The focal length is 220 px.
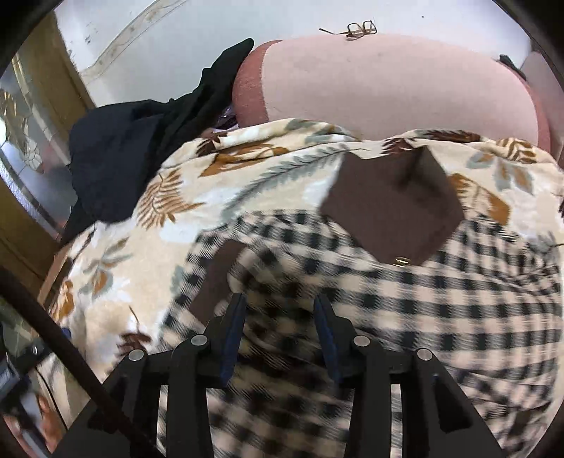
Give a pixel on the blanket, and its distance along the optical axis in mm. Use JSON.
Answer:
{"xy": [246, 169], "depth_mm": 355}

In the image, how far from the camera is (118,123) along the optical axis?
32.9 cm

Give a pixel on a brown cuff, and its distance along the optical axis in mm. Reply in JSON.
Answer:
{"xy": [219, 278], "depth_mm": 193}

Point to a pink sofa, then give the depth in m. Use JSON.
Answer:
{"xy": [387, 81], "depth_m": 0.267}

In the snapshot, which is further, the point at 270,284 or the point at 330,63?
the point at 330,63

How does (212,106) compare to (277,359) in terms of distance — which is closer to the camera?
(277,359)

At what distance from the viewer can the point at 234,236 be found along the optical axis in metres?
0.222

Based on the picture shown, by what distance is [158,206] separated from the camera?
34.2 cm

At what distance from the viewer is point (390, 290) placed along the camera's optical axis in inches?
5.76

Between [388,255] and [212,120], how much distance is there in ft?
1.510

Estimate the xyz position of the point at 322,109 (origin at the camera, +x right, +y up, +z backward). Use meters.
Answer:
(0.082, 0.247, -0.343)

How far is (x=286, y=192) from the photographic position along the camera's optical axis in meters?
0.294

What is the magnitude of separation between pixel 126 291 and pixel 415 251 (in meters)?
0.358

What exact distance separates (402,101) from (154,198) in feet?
1.613

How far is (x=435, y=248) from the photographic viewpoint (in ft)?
0.558

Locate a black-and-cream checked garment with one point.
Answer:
(440, 310)

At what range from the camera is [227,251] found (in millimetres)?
206

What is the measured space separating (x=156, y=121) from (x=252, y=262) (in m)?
0.427

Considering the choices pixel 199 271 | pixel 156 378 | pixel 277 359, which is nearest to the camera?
pixel 156 378

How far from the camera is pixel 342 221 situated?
205 mm

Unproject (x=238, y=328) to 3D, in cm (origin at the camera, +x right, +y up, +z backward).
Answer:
(-1.9, -4.1, -9.6)
